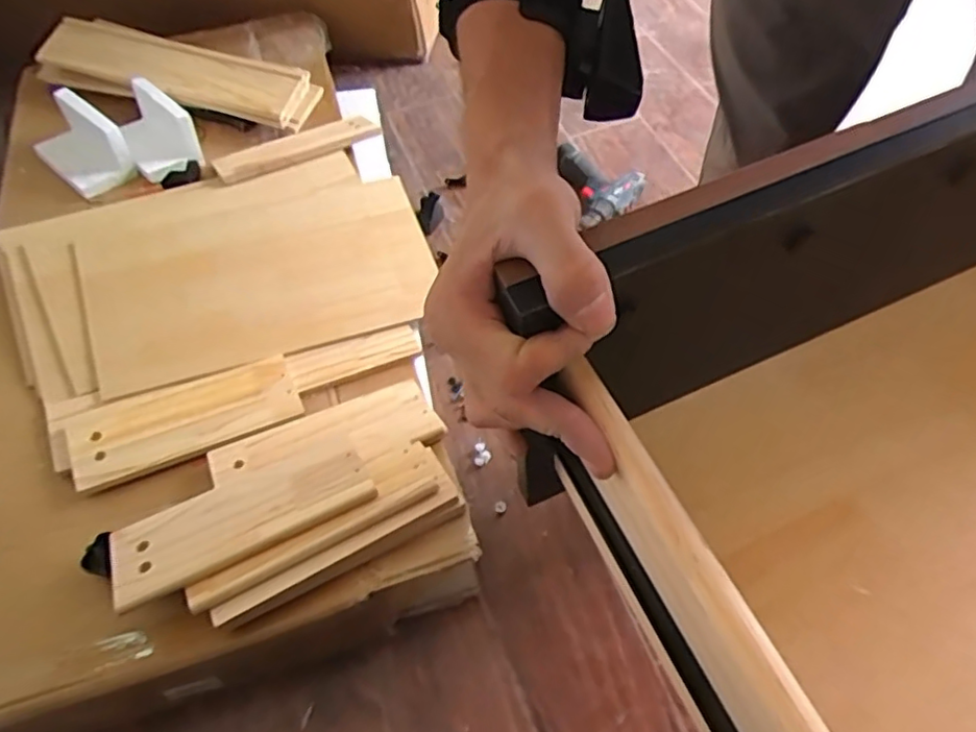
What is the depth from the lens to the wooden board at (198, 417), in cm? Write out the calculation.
Edge pixels: (68, 460), (296, 385)
True size across the view ≈ 33.4 cm
Apparent size = sqrt((296 - 68)^2 + (460 - 385)^2) = 240 px
Focal length ≈ 650 px
Distance from the camera = focal length * true size / apparent size = 650 * 33.4 / 240 = 90.5 cm
